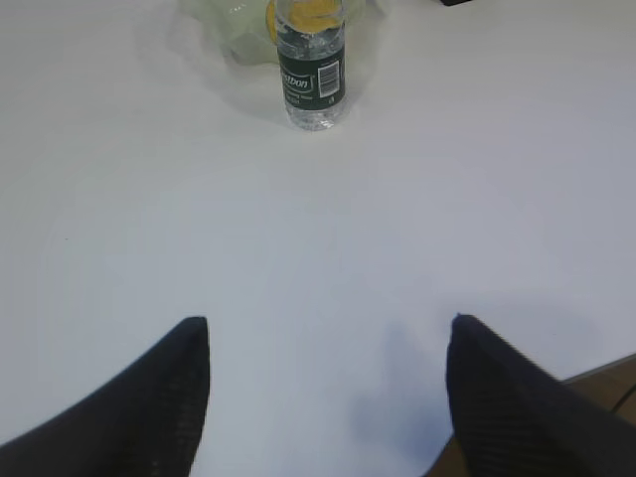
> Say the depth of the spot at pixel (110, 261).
Approximately 0.401 m
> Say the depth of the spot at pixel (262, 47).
Approximately 0.555 m
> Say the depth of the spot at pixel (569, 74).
Approximately 0.501 m
